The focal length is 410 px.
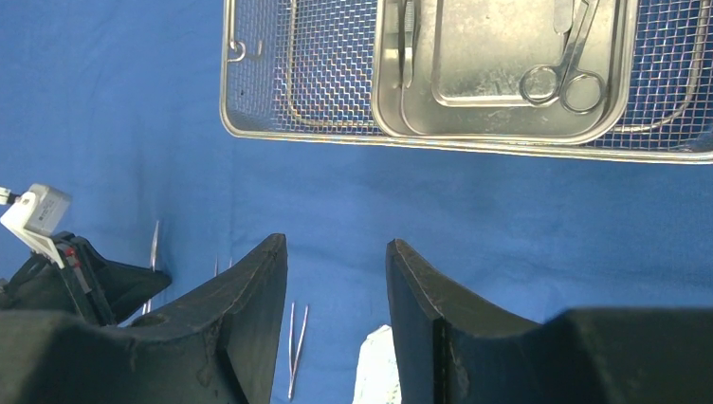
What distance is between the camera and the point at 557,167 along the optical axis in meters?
0.293

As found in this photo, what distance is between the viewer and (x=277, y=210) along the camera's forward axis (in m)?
0.404

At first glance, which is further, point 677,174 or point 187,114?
point 187,114

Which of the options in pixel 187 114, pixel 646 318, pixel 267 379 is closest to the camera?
pixel 646 318

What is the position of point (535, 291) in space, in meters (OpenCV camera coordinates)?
(0.130, 0.065, 0.304)

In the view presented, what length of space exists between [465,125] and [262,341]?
0.260 metres

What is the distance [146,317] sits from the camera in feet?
0.248

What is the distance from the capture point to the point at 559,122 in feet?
0.948

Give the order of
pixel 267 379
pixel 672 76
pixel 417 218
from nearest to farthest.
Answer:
pixel 267 379, pixel 672 76, pixel 417 218

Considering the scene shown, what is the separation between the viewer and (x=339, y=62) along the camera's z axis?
366mm

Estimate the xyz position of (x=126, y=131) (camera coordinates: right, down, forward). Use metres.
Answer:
(-0.290, -0.089, 0.504)

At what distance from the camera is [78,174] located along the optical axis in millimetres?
556

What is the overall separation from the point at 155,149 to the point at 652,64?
1.582 ft

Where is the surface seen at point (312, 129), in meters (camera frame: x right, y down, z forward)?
(-0.041, -0.068, 0.382)

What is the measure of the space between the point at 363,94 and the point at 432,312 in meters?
0.300

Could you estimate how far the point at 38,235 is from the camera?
0.359m

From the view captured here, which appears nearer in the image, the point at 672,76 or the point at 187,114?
the point at 672,76

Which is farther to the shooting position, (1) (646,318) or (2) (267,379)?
(2) (267,379)

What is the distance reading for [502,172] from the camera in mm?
310

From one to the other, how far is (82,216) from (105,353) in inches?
24.67

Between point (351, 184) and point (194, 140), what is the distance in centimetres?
20.3

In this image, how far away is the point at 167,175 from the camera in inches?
18.67

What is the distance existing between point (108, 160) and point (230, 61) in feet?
0.963
